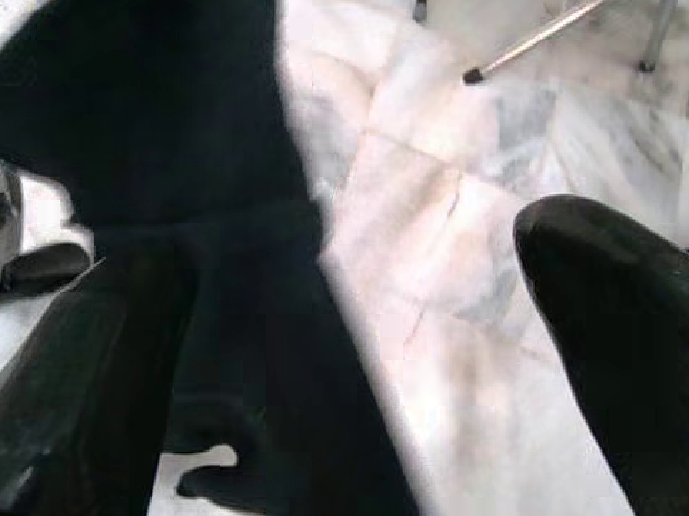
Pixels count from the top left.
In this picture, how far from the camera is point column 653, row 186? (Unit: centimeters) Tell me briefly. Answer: Looks like 120.1 cm.
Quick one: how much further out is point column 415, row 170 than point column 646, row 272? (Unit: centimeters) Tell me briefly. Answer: 98.6 cm more distance.
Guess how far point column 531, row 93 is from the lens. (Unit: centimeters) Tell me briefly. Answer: Somewhere near 118.5 cm.
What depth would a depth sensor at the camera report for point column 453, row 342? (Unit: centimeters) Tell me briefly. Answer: Around 98.2 cm.
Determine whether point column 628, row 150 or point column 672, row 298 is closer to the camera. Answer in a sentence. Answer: That's point column 672, row 298.
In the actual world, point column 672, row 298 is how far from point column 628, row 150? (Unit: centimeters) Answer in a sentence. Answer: My estimate is 127.8 cm.
